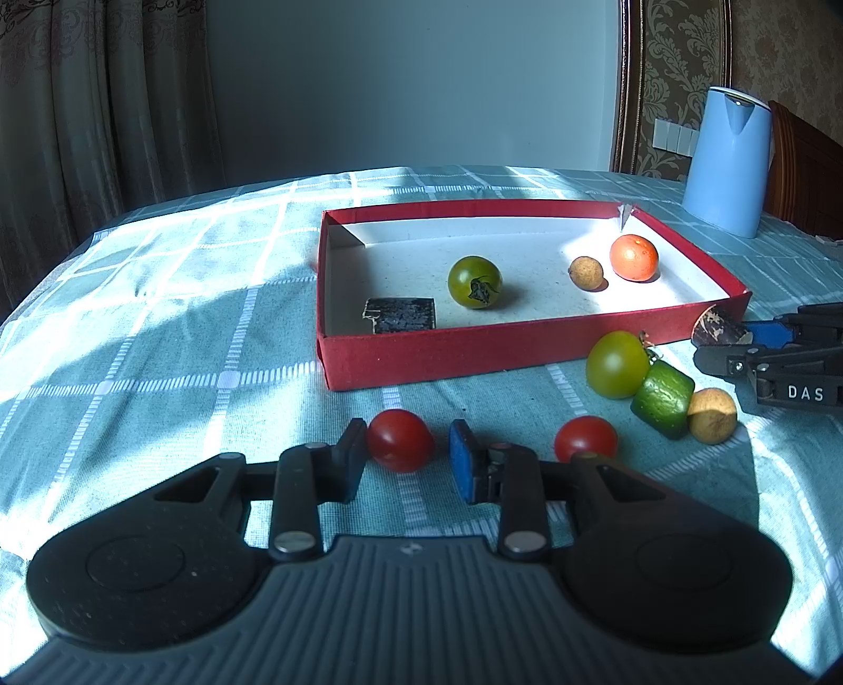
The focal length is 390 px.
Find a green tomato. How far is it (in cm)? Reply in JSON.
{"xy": [619, 362], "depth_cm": 17.3}
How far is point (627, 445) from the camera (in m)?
0.160
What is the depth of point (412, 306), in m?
0.195
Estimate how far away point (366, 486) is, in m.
0.148
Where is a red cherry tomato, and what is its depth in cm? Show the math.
Pixel: (399, 438)
Opposite edges: (372, 420), (427, 461)
Apparent size = sqrt((427 - 372)**2 + (461 - 420)**2) = 69 px
Real size ~ 2.6 cm
Depth = focal length * real size / apparent size = 390 * 2.6 / 69 = 14.7 cm
